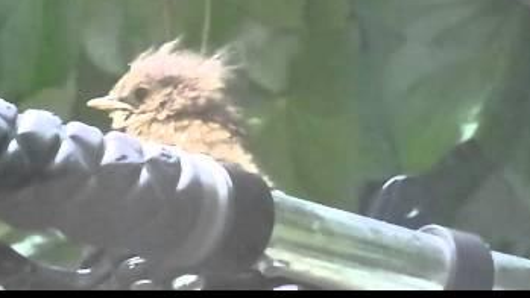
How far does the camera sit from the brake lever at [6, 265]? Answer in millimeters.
523 millimeters
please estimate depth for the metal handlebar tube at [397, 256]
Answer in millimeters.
539 millimeters
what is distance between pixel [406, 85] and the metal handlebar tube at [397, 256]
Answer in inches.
1.9 inches
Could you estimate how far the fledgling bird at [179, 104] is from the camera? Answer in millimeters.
537 millimeters
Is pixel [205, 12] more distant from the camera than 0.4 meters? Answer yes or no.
yes
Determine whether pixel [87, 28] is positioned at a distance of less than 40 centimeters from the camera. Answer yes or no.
no
